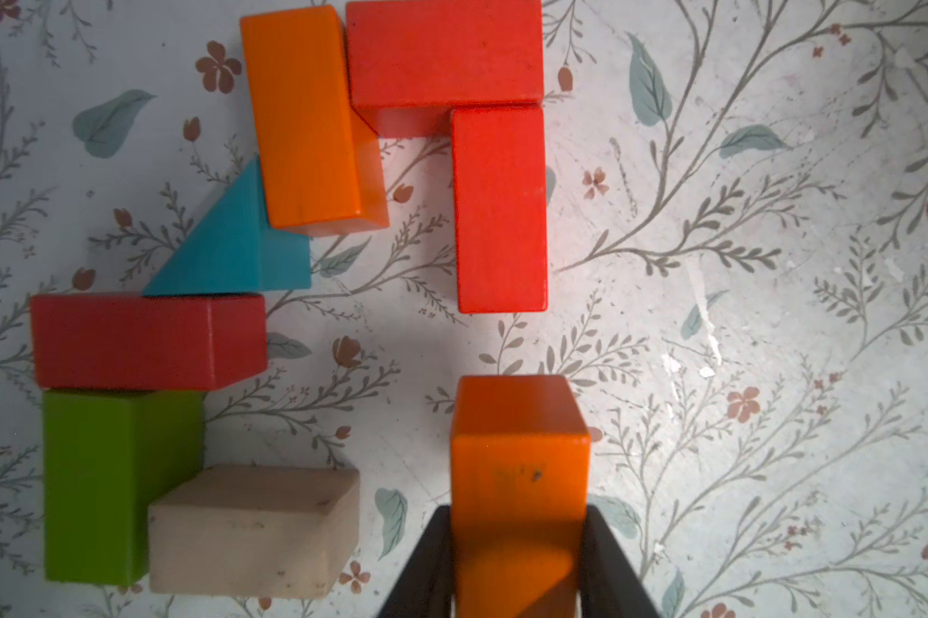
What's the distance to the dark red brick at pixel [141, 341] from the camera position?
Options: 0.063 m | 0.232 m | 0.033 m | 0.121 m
0.121 m

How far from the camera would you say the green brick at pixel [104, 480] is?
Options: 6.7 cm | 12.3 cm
12.3 cm

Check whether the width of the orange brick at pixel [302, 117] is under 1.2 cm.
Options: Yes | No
No

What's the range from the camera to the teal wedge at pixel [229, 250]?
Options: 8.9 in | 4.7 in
4.7 in

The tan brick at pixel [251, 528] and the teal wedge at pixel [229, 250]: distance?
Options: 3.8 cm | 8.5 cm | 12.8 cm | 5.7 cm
8.5 cm

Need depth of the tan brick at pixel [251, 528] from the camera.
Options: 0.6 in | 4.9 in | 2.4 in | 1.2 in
4.9 in

